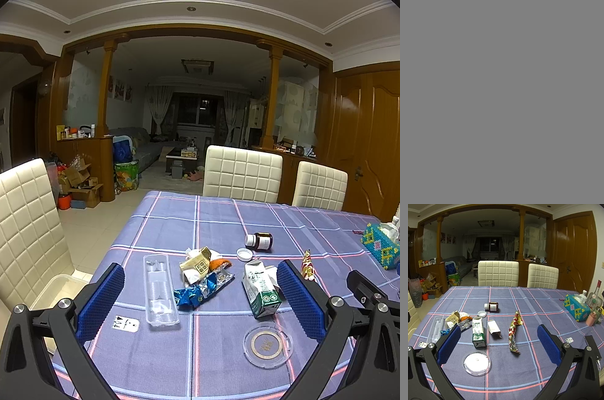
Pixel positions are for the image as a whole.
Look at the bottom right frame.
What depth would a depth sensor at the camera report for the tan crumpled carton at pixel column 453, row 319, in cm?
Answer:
It's roughly 33.5 centimetres from the lens.
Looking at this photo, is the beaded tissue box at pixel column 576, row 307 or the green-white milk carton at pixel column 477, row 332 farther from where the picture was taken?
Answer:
The more distant is the beaded tissue box.
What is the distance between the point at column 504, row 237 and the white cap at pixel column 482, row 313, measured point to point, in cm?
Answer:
Around 586.4 centimetres.
